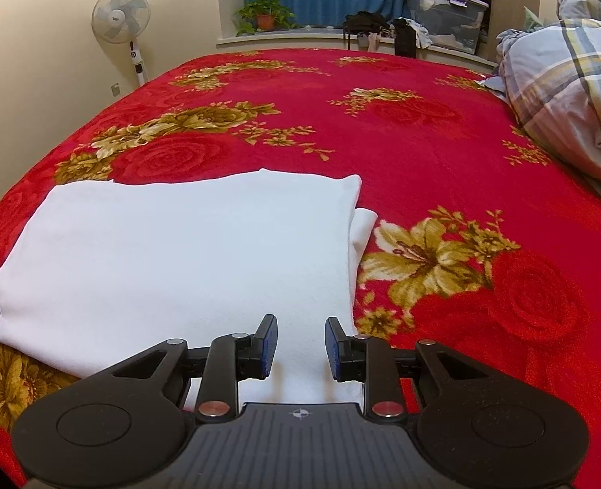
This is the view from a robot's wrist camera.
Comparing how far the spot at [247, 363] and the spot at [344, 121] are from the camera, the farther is the spot at [344, 121].
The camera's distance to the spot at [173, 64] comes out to 173.6 centimeters.
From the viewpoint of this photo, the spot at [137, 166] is 44.8 centimeters away.
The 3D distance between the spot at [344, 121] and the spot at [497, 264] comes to 40.1 centimeters.
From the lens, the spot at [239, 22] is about 180.2 centimeters away.
